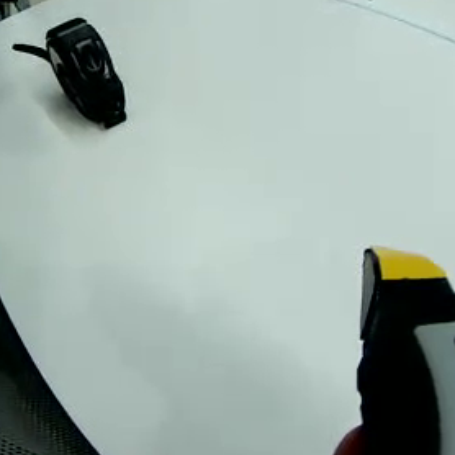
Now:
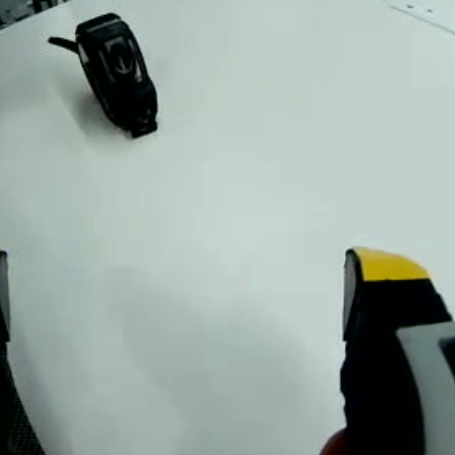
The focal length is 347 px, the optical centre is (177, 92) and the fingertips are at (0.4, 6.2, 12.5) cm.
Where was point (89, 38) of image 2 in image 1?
[59, 41]
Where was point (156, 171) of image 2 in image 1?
[126, 165]
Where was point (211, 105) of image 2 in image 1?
[173, 97]
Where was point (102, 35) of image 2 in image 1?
[71, 38]
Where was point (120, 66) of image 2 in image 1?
[91, 64]
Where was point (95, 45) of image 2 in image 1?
[66, 47]
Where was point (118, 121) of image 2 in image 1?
[90, 115]
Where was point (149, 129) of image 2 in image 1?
[119, 120]
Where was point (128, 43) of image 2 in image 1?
[96, 44]
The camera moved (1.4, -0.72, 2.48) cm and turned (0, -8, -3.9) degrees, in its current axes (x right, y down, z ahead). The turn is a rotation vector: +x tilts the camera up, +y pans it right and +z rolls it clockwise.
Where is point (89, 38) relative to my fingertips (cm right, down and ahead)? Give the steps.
Same point in image 1: (59, 41)
Lens distortion: too large to triangulate
Depth: about 28.1 cm
Right of the camera: about -7.4 cm
Down from the camera: about -4.5 cm
Offset = (right, down, depth) - fingertips = (-7.4, -4.5, 28.1) - (0.4, 6.2, 12.5) = (-7.8, -10.7, 15.6) cm
Would closing now pinch that exact spot? no
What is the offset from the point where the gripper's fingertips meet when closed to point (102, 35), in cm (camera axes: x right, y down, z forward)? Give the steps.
Same point in image 1: (71, 38)
Lens distortion: too large to triangulate
Depth: about 28.0 cm
Right of the camera: about -6.2 cm
Down from the camera: about -4.7 cm
Offset = (right, down, depth) - fingertips = (-6.2, -4.7, 28.0) - (0.4, 6.2, 12.5) = (-6.6, -10.9, 15.5) cm
Would closing now pinch that exact spot? no
